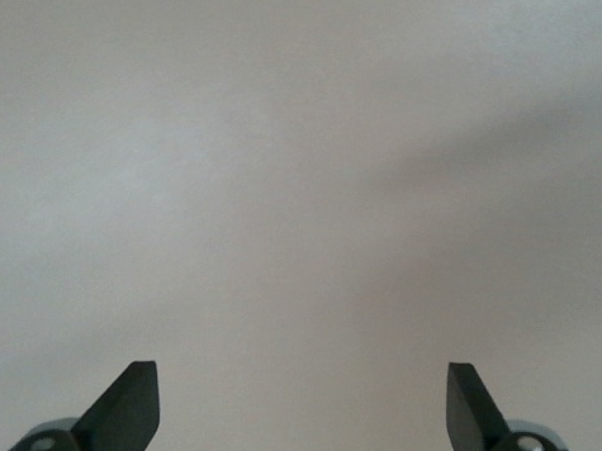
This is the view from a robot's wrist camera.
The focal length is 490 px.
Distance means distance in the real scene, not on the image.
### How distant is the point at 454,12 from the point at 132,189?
36.0 centimeters.

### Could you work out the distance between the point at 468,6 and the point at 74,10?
37.3 centimeters.

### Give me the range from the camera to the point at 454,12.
45.0 centimeters.

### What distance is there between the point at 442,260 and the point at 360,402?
18.3 centimeters.

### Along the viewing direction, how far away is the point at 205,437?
56.3 centimeters.

